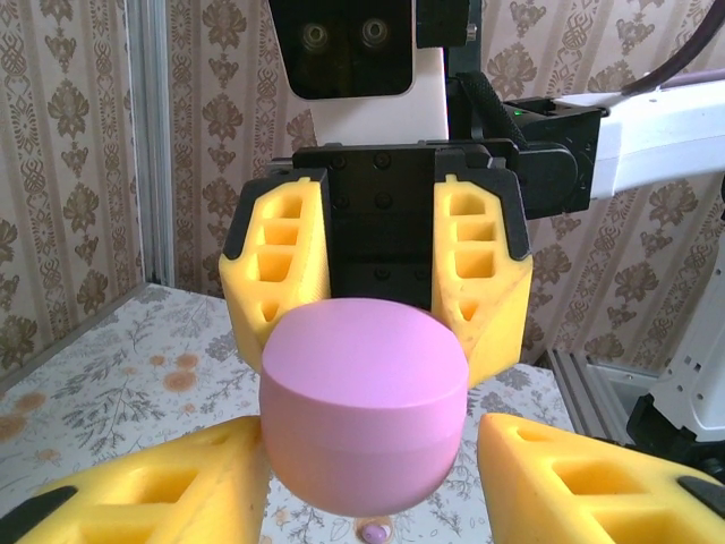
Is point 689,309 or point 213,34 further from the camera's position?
point 689,309

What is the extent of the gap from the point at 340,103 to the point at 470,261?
0.245 ft

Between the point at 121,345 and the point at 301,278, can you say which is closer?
the point at 301,278

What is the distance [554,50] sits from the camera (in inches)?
23.54

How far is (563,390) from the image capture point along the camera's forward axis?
2.232ft

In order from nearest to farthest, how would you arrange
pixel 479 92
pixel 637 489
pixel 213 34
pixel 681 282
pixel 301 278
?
pixel 637 489
pixel 301 278
pixel 479 92
pixel 213 34
pixel 681 282

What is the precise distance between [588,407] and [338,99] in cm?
65.9

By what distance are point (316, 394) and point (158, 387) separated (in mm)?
562

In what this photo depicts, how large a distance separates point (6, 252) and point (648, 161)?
654 mm

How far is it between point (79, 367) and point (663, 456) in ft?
2.22

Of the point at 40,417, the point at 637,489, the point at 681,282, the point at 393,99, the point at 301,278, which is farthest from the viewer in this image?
the point at 681,282

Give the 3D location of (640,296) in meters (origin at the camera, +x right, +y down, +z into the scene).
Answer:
(0.450, 0.039, 0.717)

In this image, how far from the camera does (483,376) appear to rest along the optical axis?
11.0 centimetres

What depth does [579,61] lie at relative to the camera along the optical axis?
1.963 feet

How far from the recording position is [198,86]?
690 mm

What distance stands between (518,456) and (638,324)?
799 millimetres

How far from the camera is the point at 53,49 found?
1.737 ft

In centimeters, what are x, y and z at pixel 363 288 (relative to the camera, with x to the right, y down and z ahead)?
(-0.1, 0.6, 17.8)

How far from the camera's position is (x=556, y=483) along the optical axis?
0.06 meters

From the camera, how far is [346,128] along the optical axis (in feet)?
0.53

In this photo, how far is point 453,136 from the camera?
0.24 m

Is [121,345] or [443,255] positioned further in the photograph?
[121,345]

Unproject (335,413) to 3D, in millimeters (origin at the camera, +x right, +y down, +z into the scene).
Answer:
(-5, 22, 69)
